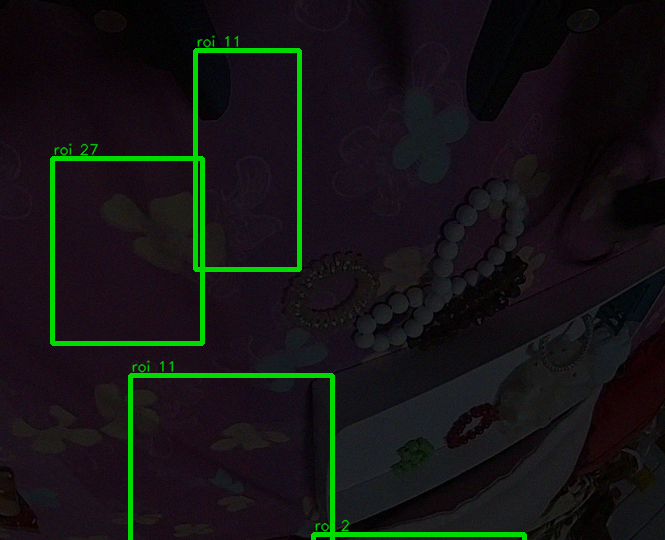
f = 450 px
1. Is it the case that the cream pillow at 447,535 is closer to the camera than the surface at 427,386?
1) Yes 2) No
2
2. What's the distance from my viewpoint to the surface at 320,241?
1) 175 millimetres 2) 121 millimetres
1
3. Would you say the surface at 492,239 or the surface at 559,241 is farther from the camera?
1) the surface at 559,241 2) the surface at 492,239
1
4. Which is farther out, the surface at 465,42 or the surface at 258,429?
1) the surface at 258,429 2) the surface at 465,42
1
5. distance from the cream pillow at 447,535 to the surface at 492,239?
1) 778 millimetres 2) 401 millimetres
2
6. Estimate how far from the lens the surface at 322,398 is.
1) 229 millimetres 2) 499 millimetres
1
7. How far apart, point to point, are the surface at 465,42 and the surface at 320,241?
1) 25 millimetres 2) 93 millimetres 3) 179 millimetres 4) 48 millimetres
2
